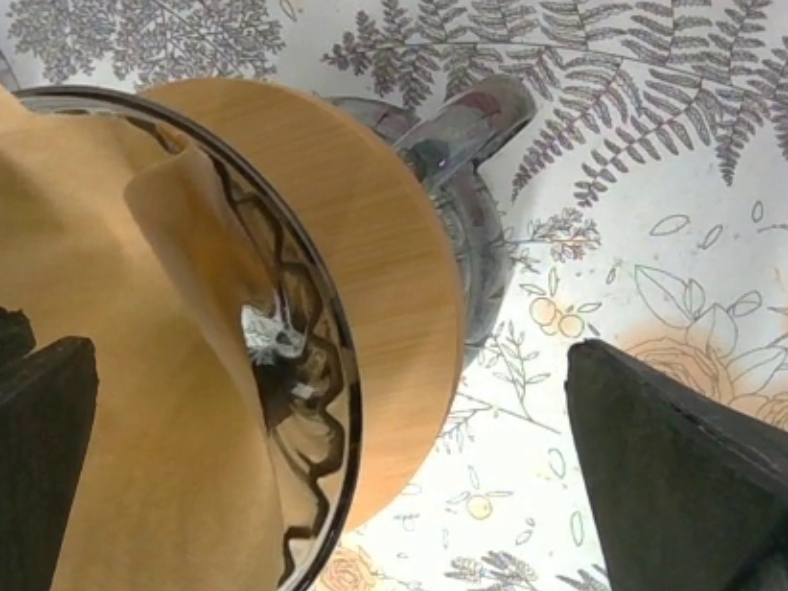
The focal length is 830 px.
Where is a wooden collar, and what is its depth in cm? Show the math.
Location: (386, 267)
Opposite edges: (258, 83), (429, 450)
Apparent size = √((429 - 258)² + (450 - 83)²) = 405 px
True size ≈ 9.3 cm
Depth = focal length × true size / apparent size = 830 × 9.3 / 405 = 19.1 cm
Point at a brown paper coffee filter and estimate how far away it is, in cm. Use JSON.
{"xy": [31, 248], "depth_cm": 14.2}
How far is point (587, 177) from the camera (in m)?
0.274
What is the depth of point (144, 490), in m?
0.149
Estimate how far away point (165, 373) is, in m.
0.150
